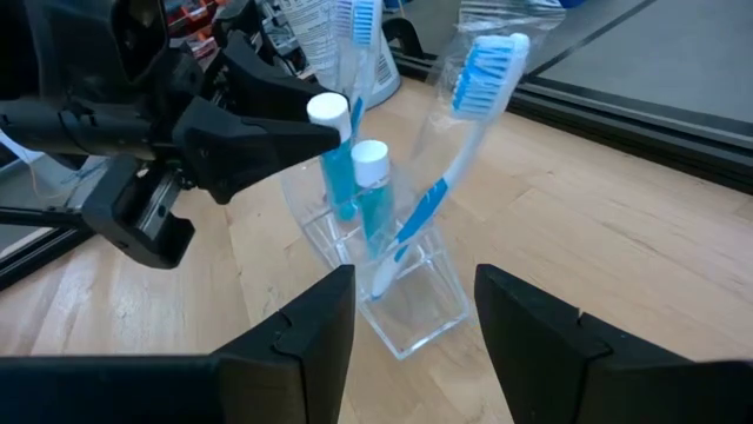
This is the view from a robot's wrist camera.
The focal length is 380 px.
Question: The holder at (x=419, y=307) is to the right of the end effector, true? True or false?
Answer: true

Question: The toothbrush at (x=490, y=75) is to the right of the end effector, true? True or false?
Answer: true

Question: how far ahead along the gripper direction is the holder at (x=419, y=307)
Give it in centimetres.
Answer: The holder at (x=419, y=307) is 11.5 cm ahead.

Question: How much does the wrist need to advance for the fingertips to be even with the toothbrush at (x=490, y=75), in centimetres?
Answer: 3.2 cm from the fingertips.

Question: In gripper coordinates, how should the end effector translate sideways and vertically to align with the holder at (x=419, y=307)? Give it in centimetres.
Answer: In gripper coordinates, pointing the fingers straight at the holder at (x=419, y=307) calls for a shift of 1.6 cm right and 8.9 cm down.

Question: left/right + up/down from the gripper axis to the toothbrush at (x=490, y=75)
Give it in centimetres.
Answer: The gripper should go 2.5 cm right and 5.5 cm up.

